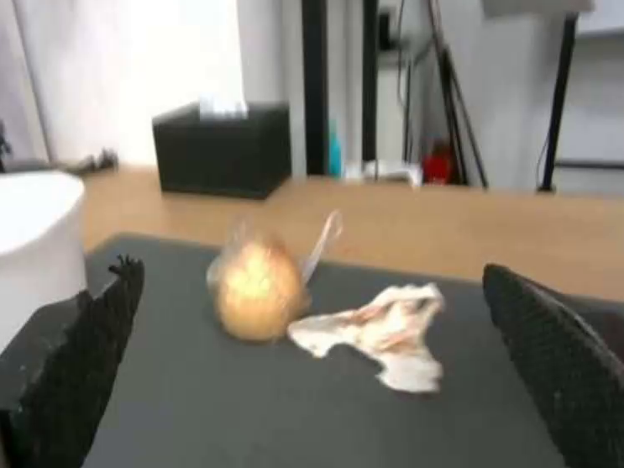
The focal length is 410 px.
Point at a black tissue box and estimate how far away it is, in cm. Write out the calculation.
Pixel: (226, 155)
Edges: (156, 150), (289, 151)
Size in the image = √((289 − 156)² + (151 − 150)²) = 133 px
Actual size ≈ 22.8 cm
Distance from the camera = focal length × actual size ÷ size in the image = 410 × 22.8 ÷ 133 = 70.3 cm
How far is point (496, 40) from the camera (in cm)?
243.1
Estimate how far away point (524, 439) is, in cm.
26.4
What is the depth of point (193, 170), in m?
0.680
